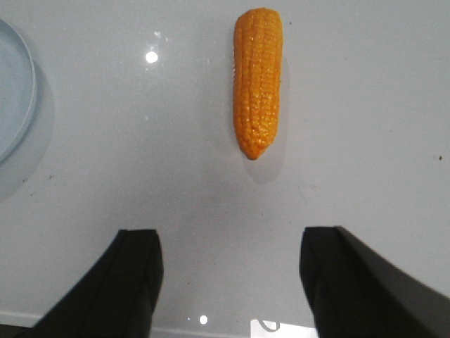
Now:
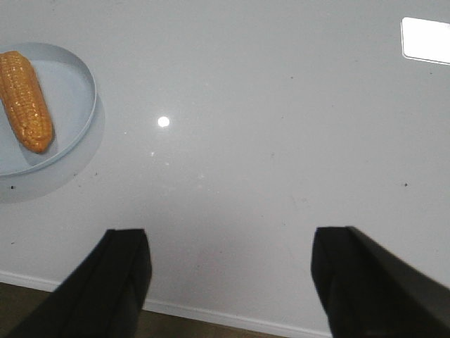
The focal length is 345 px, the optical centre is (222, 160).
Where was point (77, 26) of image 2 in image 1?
out of view
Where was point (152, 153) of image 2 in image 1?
[117, 144]
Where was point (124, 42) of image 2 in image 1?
out of view
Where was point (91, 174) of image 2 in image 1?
[44, 179]
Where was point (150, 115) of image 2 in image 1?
[109, 91]
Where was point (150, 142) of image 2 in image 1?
[113, 129]
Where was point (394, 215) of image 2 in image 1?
[421, 197]
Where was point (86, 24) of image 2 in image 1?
out of view
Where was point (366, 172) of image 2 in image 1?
[387, 145]
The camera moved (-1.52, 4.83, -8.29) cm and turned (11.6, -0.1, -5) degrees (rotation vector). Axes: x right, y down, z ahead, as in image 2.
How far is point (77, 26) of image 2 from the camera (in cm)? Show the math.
Same point in image 1: out of view, so can't triangulate
Estimated depth ≈ 47.8 cm
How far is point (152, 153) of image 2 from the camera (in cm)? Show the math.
Same point in image 1: (117, 144)
Lens distortion: small
With the camera's turn undone = (117, 144) rotated by (-11.6, 0.1, 5) degrees = (116, 205)
Disparity in y = 205 - 153 = 52 px
Pixels from centre = 205 - 160 = 45 px
Depth = (focal length · move down - pixels from centre · move ahead) / disparity = (345 · 4.83 - 45 · (-8.29)) / 52 = (1666.35 - (-373.05)) / 52 = 2039.4 / 52 = 39.2 cm
